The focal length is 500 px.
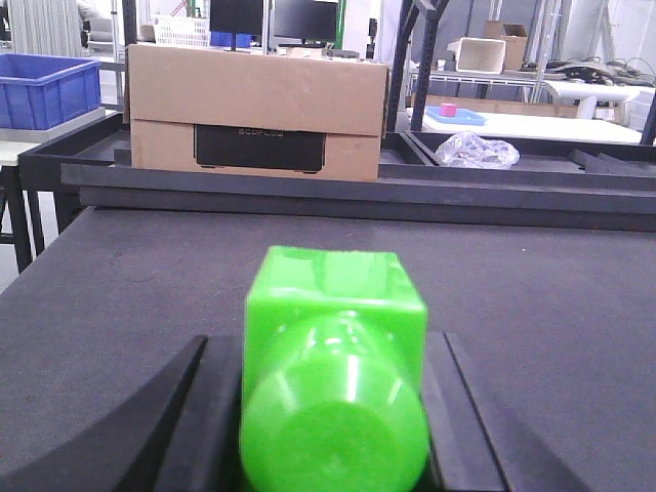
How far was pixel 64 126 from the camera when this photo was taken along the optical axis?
60.39 inches

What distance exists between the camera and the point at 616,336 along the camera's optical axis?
66.8cm

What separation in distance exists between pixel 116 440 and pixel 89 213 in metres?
0.922

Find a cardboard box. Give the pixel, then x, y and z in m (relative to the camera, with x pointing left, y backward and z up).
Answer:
(256, 108), at (0.108, -0.906, 0.207)

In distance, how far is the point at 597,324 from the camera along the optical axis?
69.2 cm

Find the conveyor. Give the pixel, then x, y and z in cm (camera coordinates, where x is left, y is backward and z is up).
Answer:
[554,306], at (-33.9, -72.6, -12.0)

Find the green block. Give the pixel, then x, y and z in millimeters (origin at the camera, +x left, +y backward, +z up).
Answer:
(333, 306), at (-3, -90, -15)

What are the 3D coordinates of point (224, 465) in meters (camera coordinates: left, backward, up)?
(0.015, -0.081, -0.039)

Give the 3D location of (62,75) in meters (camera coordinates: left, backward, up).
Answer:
(0.750, -1.497, 0.436)

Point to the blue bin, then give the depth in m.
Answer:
[40,86], 1.397 m

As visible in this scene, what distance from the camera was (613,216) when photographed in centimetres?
101.0

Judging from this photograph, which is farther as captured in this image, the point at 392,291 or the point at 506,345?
the point at 506,345

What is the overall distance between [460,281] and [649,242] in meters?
0.467

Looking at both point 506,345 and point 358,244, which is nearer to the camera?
point 506,345

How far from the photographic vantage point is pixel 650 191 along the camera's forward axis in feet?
4.093

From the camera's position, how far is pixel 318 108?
915 millimetres

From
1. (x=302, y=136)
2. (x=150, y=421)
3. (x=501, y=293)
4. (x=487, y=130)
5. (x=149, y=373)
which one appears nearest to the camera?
(x=150, y=421)

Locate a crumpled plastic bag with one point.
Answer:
(477, 153)

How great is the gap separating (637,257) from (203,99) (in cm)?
81.9

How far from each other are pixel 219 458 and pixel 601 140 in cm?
240.0

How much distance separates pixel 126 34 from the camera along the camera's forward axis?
1.791 m

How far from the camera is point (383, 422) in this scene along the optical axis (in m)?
0.076
